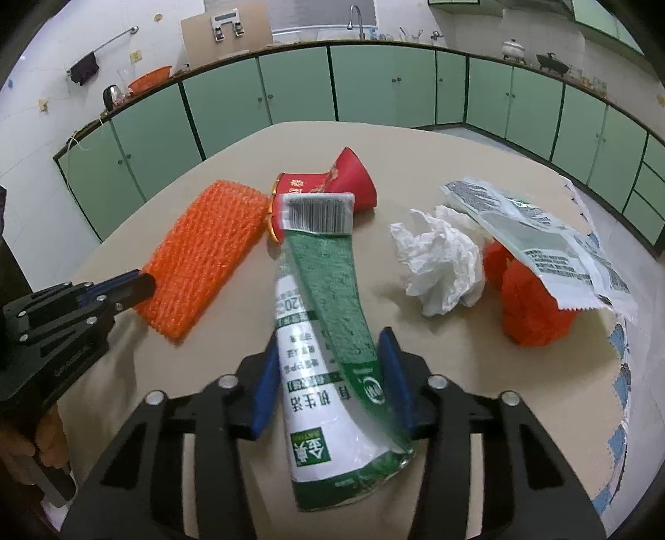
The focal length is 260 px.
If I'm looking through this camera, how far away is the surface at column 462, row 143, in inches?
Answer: roughly 12.0 in
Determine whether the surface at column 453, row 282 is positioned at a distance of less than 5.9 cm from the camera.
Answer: no
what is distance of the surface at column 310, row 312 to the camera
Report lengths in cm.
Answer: roughly 10.5 cm
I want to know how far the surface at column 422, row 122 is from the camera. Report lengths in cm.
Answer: roughly 168.9 cm
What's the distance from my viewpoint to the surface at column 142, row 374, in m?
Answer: roughly 0.123 m
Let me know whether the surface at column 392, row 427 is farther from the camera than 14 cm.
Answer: no
